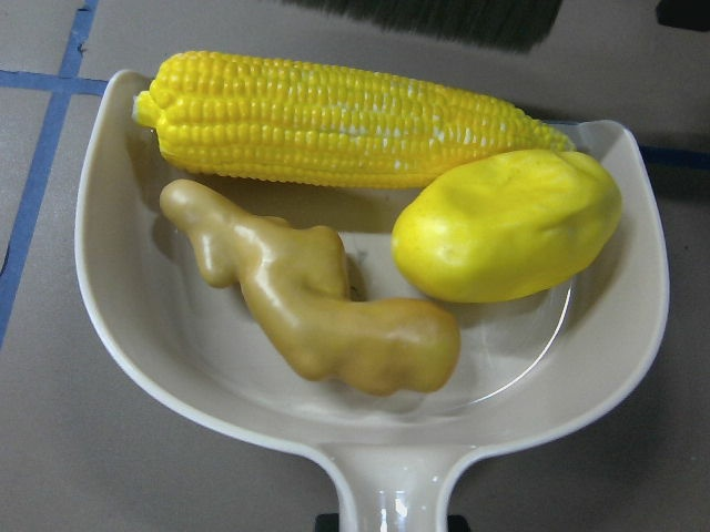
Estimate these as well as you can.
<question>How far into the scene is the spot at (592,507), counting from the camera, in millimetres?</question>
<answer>Close to 221 millimetres.</answer>
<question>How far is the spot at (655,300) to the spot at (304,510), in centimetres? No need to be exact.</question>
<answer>About 16 centimetres, straight-line.</answer>
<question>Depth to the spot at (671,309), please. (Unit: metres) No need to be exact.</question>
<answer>I'd estimate 0.25 metres.</answer>
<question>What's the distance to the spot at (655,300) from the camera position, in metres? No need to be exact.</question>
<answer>Approximately 0.19 metres.</answer>
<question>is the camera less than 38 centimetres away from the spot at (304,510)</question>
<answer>yep</answer>
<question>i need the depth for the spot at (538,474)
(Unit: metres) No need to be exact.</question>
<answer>Depth: 0.22 metres.</answer>
